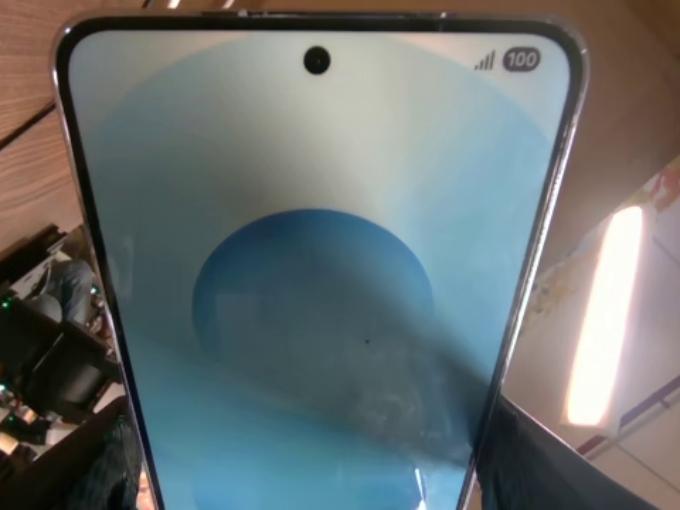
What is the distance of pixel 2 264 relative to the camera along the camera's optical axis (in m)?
0.453

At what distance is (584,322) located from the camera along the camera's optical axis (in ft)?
8.132

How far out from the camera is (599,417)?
2.471m

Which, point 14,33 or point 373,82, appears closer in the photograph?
point 373,82

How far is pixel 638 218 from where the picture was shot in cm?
228.5

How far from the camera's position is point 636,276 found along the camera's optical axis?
2514 millimetres

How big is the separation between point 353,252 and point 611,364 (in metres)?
2.618

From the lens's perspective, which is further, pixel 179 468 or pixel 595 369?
pixel 595 369

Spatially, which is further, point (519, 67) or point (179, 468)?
point (179, 468)

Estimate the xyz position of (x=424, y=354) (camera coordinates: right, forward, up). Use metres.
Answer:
(0.015, 0.082, -0.018)

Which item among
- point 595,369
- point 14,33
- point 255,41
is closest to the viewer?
point 255,41

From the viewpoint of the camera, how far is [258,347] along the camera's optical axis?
79mm

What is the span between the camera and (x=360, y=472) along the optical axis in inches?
3.71

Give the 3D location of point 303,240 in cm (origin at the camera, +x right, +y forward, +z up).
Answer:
(-0.6, 7.1, 0.2)

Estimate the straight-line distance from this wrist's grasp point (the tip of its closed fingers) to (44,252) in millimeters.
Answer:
540

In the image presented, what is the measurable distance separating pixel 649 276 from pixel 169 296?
2.930 m

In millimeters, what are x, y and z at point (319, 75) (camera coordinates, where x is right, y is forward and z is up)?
(-3, 62, 24)

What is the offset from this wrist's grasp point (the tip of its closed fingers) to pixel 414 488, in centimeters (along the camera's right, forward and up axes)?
(2.3, 0.2, -1.5)

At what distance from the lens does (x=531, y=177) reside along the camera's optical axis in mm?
69

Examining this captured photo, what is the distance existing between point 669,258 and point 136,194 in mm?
2966

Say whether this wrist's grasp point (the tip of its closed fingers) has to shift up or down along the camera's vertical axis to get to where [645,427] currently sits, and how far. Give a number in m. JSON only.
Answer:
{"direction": "down", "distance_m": 0.854}

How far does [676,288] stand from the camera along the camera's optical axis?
8.030ft

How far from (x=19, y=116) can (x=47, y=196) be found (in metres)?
0.177

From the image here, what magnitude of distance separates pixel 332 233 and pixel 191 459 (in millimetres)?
55

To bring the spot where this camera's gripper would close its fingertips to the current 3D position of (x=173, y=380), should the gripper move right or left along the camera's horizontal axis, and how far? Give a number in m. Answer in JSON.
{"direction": "left", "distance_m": 0.022}

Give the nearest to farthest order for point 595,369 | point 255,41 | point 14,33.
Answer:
point 255,41, point 14,33, point 595,369
